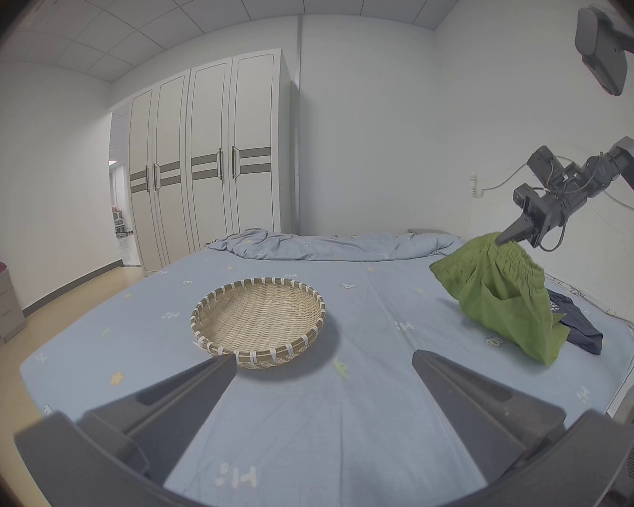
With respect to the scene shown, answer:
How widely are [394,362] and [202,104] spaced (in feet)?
6.335

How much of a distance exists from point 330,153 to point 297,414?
6.332ft

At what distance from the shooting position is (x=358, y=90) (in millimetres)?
1534

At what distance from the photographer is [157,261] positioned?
1570 mm

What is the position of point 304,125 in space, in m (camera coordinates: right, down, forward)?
(-0.130, -1.237, 1.663)

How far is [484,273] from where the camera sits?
12.20 inches

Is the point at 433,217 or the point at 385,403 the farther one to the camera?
the point at 433,217

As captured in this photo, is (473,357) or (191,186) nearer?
(473,357)

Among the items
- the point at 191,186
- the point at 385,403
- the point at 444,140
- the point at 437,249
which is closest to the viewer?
the point at 385,403

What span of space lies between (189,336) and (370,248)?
33.00 inches

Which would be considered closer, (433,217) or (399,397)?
(399,397)

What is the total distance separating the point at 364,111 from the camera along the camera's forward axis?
159.4 cm

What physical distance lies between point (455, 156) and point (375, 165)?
788 millimetres

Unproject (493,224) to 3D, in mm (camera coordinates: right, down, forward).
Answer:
(1236, -220, 1040)

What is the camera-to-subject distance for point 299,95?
1.575m

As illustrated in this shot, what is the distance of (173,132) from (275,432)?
1982 millimetres

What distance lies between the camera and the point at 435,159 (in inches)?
66.06

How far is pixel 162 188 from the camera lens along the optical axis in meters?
1.372

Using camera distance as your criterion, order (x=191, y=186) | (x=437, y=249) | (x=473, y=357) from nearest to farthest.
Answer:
(x=473, y=357) < (x=437, y=249) < (x=191, y=186)

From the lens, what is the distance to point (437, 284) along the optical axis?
2.038ft

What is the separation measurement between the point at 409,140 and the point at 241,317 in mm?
2071

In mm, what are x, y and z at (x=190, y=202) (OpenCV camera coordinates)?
(-1044, -431, 1404)

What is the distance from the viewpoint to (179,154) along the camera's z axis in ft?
4.230
